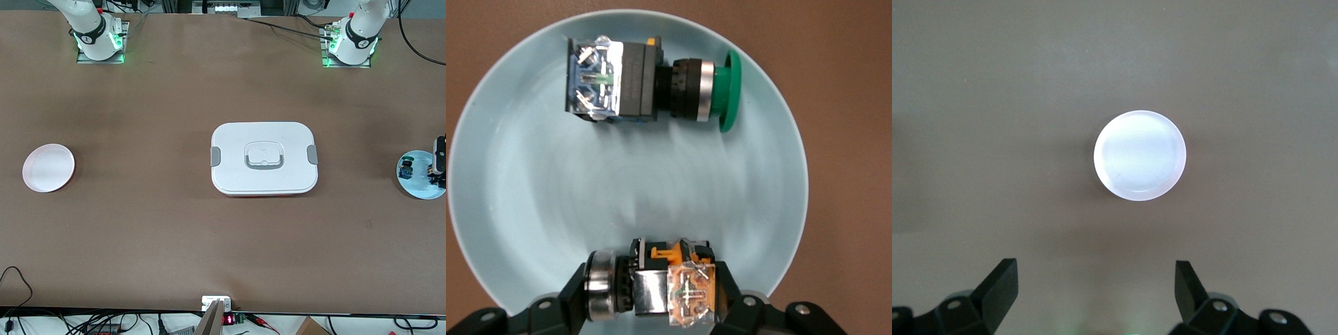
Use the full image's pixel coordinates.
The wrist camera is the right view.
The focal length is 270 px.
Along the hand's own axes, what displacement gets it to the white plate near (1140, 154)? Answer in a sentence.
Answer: That's 63 mm right, 43 mm up and 398 mm forward.
